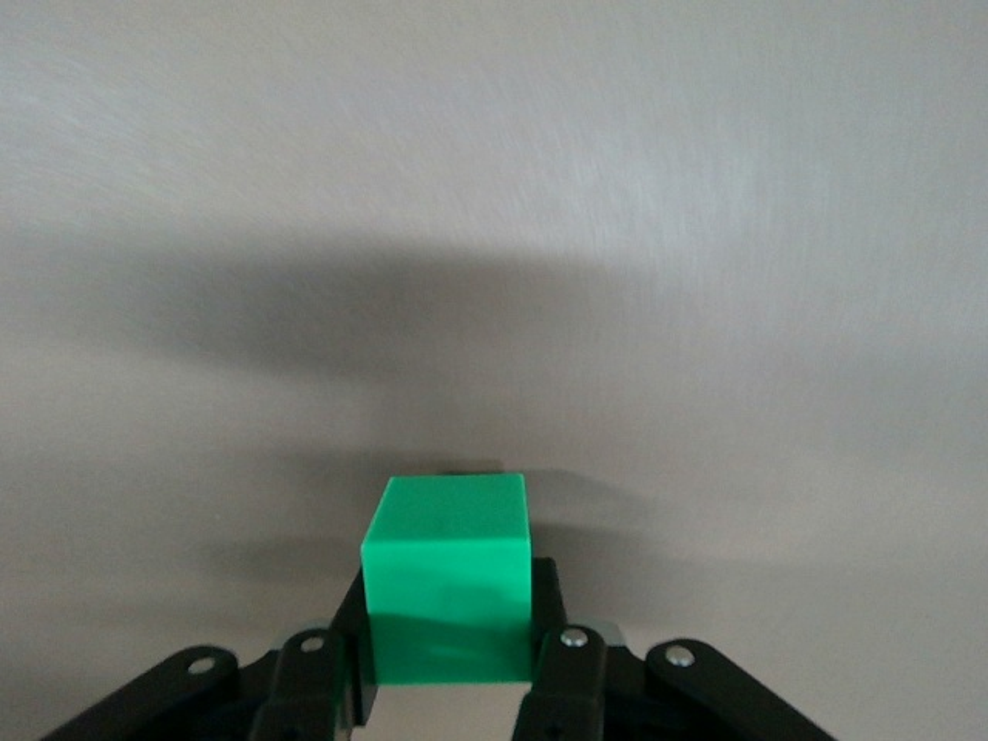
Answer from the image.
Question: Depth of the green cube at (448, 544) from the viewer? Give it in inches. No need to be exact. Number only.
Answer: 5

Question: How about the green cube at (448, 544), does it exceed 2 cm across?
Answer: Yes.

